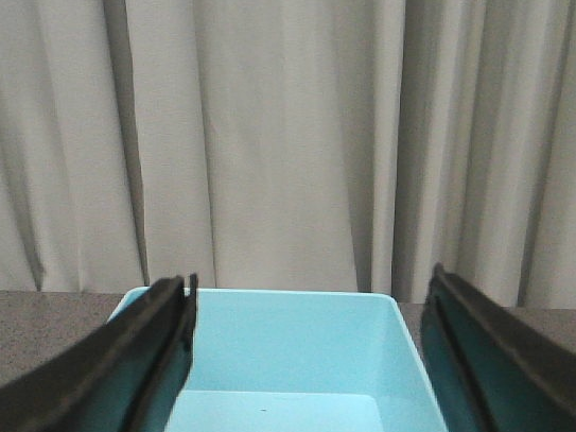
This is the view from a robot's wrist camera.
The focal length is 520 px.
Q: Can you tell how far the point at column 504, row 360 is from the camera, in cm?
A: 8.0
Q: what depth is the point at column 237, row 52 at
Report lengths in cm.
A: 62.1
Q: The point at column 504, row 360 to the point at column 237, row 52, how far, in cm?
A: 59.2
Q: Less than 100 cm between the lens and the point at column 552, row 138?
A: yes
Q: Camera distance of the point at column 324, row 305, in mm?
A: 481
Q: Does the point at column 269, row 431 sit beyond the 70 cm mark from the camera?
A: no
